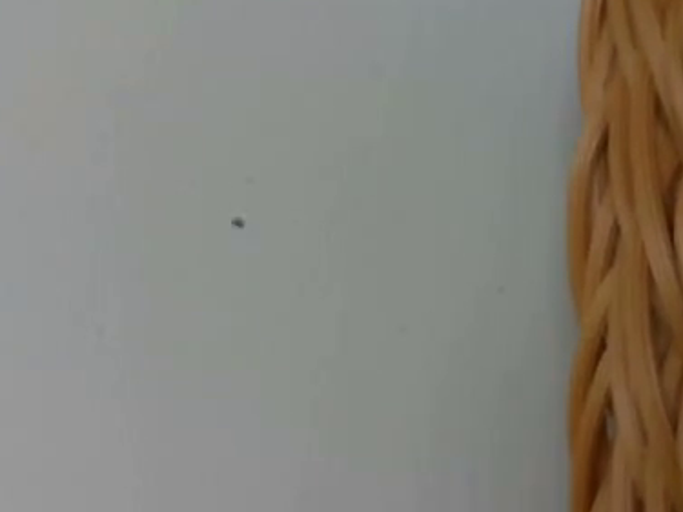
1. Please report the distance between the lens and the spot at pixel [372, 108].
Roughly 7.0 inches
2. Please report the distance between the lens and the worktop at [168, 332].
Roughly 6.0 inches
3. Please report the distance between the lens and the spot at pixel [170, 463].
Roughly 5.9 inches
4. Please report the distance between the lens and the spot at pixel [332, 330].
Roughly 6.6 inches
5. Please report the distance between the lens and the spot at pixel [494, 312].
Roughly 7.3 inches
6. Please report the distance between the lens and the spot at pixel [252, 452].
Roughly 6.2 inches
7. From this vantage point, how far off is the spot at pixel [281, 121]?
Roughly 6.6 inches
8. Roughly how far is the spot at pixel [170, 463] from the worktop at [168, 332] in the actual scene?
Roughly 0.7 inches
